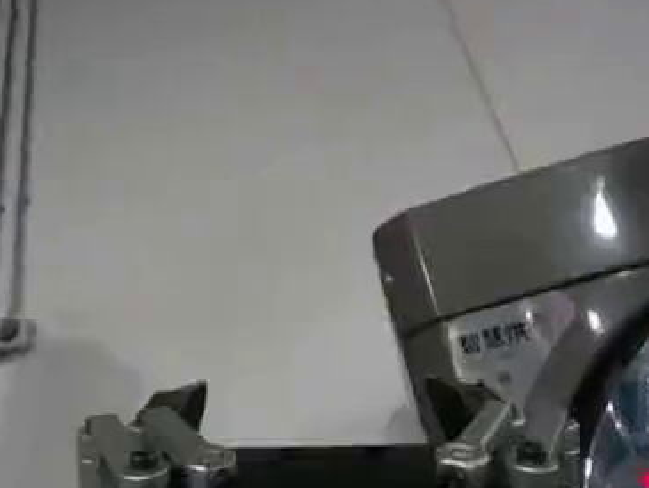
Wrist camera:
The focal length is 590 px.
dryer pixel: (614, 260)
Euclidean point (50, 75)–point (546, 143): 1.74 m
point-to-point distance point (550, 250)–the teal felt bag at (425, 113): not in the image
